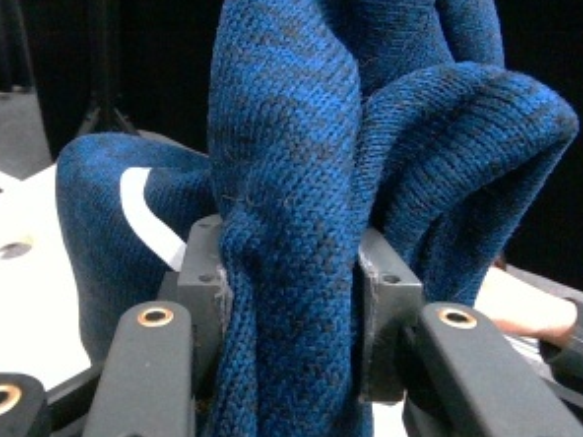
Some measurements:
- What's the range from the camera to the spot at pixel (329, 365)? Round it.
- Roughly 8 centimetres.
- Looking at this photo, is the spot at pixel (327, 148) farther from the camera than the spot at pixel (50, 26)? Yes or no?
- no
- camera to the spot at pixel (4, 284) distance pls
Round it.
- That's 40 centimetres.
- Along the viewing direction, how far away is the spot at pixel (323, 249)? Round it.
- About 8 centimetres.
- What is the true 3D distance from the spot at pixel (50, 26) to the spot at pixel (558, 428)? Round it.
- Around 159 centimetres, point to point.
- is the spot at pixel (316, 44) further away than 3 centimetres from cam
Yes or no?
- yes
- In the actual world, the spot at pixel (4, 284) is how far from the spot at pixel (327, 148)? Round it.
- 44 centimetres or so.
